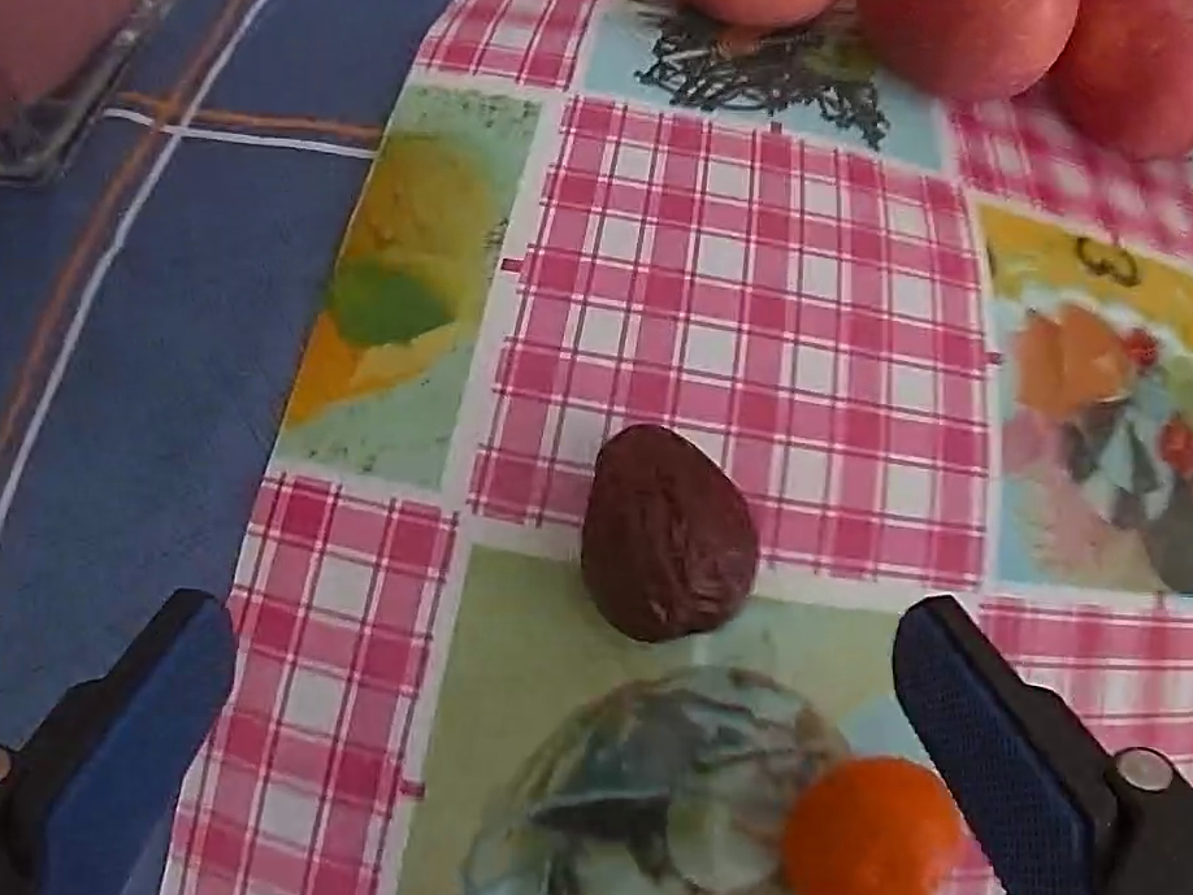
Would choosing the dark wrinkled fruit seen at <669, 534> be an error if the request was for whichever of the dark wrinkled fruit seen at <669, 534> and the small orange seen at <871, 839> is further right in the image?
yes
Counting items across the picture from one side, which side, right or left, should you count from for the small orange seen at <871, 839> to be counted before the dark wrinkled fruit seen at <669, 534>?
right
After rotating the image 180 degrees, would the small orange seen at <871, 839> be shown lower than the dark wrinkled fruit seen at <669, 534>?
no
